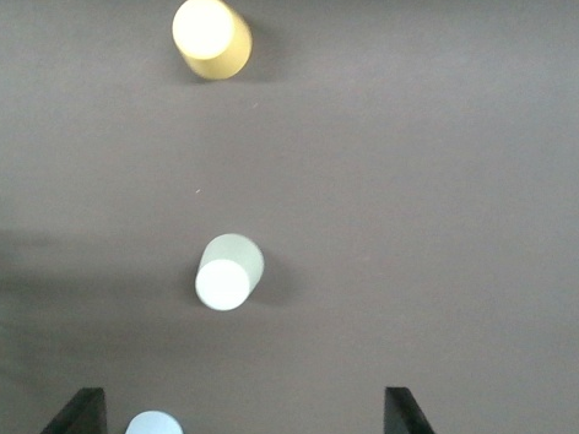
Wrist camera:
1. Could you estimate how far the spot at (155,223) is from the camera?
about 56.9 centimetres
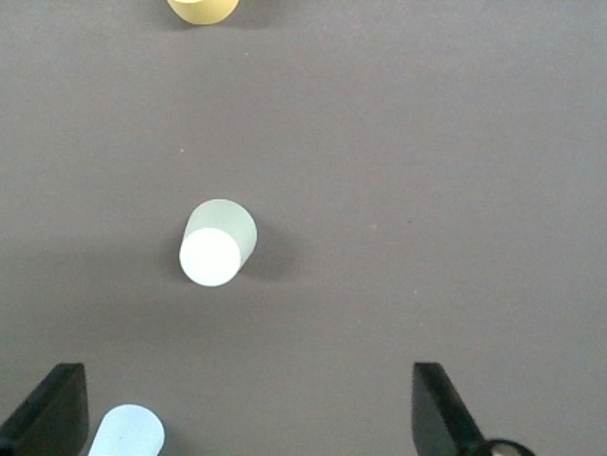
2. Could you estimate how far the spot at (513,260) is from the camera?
about 60.6 centimetres
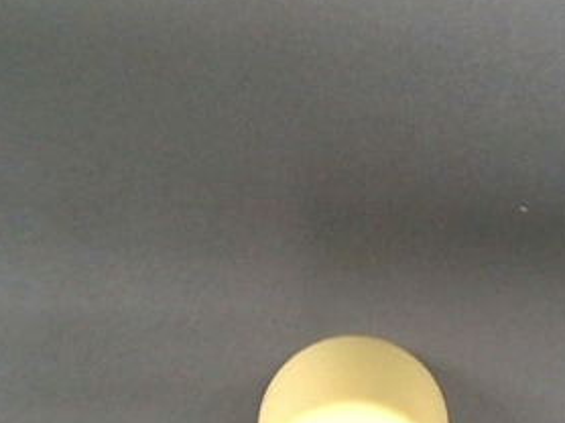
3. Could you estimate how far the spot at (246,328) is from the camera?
about 31.2 centimetres
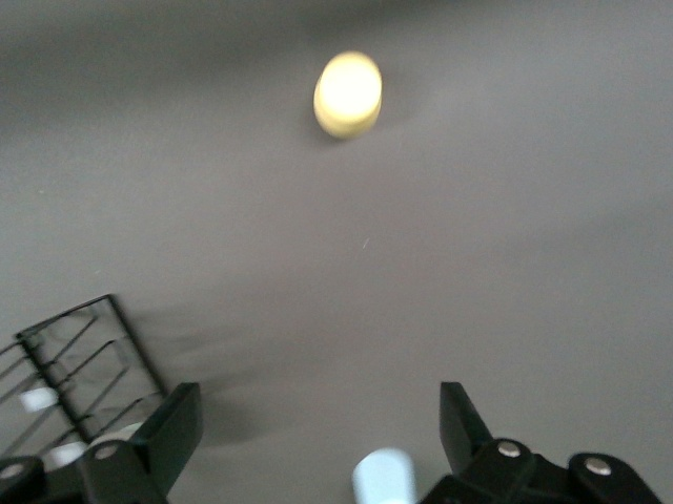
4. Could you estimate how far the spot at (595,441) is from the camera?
about 57.8 centimetres
